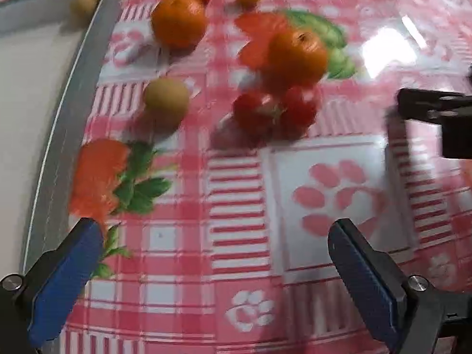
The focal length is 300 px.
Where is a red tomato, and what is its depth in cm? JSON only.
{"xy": [255, 109], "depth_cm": 14.3}
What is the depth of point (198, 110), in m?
0.167
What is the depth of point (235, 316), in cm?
10.6
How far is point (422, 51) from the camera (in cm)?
19.2
